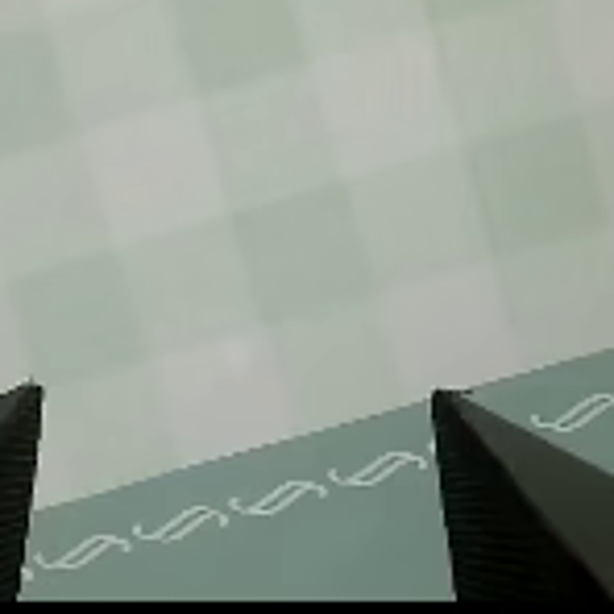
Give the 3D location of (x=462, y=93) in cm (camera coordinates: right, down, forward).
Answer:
(5.0, -6.9, 32.0)

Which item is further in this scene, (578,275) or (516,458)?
(578,275)

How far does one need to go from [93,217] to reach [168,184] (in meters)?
0.027

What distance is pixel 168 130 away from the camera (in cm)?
32.0

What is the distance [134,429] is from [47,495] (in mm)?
38

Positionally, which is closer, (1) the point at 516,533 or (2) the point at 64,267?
(1) the point at 516,533

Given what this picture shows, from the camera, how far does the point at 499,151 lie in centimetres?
32.3

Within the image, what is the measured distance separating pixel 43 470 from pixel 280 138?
0.451 feet

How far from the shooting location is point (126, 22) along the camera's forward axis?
314 mm

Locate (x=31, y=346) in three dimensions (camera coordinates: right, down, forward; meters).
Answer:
(-0.092, 0.013, 0.330)

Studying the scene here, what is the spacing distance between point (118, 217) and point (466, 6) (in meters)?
0.131

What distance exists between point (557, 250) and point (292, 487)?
4.64 inches

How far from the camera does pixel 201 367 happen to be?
0.332 m

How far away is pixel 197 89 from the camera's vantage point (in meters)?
0.318

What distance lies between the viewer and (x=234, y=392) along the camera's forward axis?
0.333 metres

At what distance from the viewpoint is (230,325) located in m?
0.330

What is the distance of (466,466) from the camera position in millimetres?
110

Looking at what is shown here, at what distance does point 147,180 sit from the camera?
32.2 centimetres

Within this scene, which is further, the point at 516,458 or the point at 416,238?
the point at 416,238

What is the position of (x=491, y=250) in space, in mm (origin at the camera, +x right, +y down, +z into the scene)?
(60, -18, 328)

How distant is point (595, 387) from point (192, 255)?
0.459 ft
